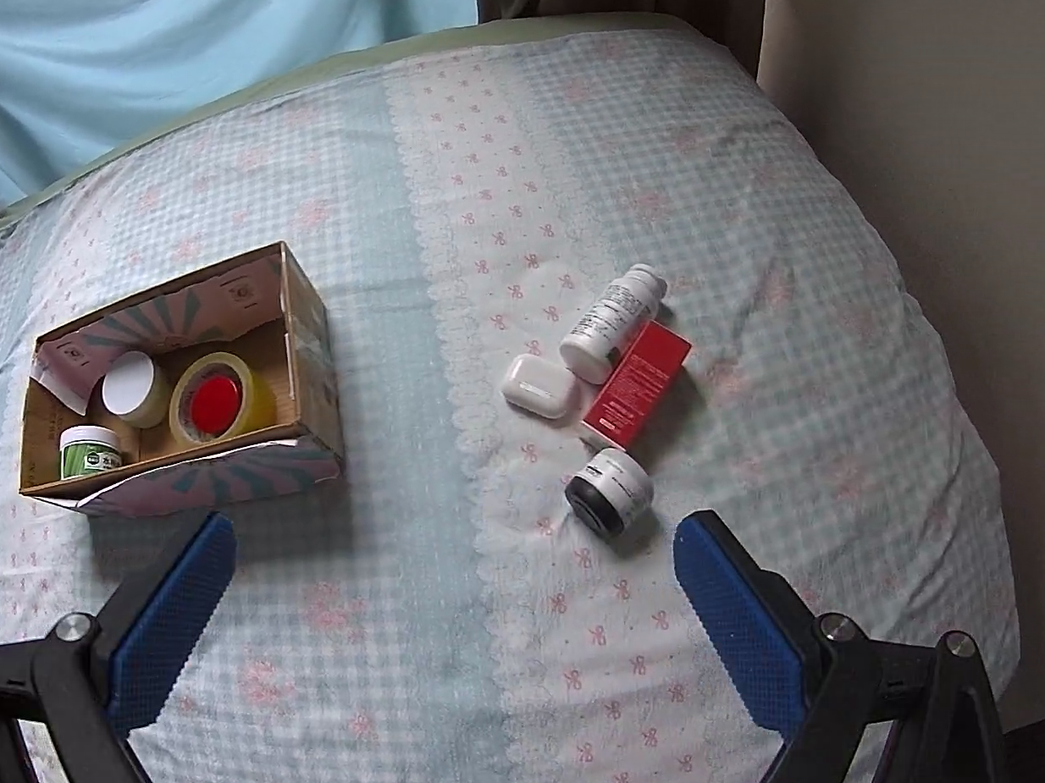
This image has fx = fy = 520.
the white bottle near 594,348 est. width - 4.0 cm
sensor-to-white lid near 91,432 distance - 40.2 cm
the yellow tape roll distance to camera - 41.3 cm
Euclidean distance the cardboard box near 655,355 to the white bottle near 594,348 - 4.9 cm
